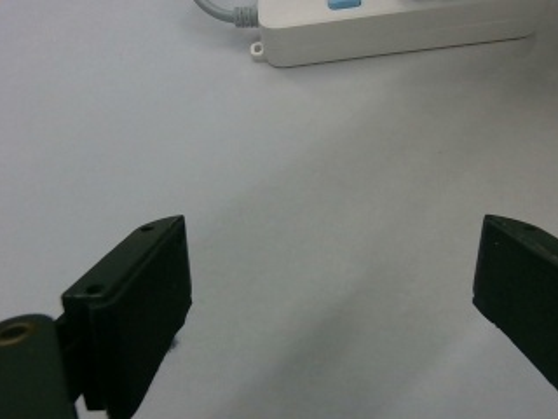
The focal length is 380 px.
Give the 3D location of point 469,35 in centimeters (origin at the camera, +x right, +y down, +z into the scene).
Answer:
(11.2, -10.1, 21.3)

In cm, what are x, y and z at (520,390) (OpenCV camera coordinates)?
(8.5, 6.4, 12.7)

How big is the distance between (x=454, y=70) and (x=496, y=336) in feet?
0.494

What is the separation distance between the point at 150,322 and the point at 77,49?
0.271 m

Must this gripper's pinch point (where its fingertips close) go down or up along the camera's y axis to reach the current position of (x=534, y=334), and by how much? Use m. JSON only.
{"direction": "down", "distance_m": 0.019}

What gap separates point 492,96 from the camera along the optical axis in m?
0.198

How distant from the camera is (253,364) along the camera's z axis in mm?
147

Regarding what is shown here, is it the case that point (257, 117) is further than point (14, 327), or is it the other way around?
point (257, 117)

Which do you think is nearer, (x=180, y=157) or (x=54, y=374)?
(x=54, y=374)

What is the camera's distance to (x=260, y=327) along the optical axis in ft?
0.506

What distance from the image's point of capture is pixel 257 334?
15.3 cm

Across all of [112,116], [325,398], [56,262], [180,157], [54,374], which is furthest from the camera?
[112,116]

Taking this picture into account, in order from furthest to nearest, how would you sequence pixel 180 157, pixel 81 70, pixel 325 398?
pixel 81 70 > pixel 180 157 > pixel 325 398

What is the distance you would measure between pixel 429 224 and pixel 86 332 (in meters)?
0.142

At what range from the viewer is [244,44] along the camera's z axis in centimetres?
25.4

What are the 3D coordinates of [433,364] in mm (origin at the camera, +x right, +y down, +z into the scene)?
(57, 57, 136)

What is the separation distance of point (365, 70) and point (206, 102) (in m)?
0.097

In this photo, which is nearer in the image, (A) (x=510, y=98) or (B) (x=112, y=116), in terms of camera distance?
(A) (x=510, y=98)

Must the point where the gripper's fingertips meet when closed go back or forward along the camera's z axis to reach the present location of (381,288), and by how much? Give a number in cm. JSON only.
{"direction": "forward", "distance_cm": 4.2}

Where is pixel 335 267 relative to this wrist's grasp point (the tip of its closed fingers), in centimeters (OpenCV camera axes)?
(0.8, 1.8, 5.0)

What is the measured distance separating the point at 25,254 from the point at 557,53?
1.008ft

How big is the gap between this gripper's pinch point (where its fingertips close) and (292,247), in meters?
0.060

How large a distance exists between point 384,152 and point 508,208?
63 millimetres

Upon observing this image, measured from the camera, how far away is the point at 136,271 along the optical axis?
0.242 feet

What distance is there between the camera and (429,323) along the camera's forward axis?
144 millimetres

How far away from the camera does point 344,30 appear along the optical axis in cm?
21.1

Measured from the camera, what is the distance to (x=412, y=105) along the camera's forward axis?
0.668 ft
